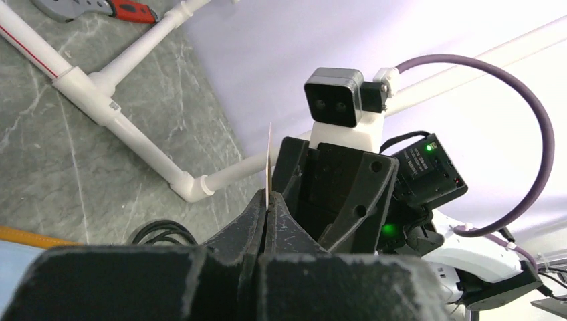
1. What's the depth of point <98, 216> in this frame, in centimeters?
roughly 31.8 cm
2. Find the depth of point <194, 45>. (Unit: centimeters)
roughly 72.6 cm
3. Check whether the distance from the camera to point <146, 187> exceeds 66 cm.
no
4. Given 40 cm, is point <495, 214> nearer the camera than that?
no
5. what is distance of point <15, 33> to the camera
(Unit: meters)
roughly 0.289 m
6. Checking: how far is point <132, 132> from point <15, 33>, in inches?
roughly 5.7 in
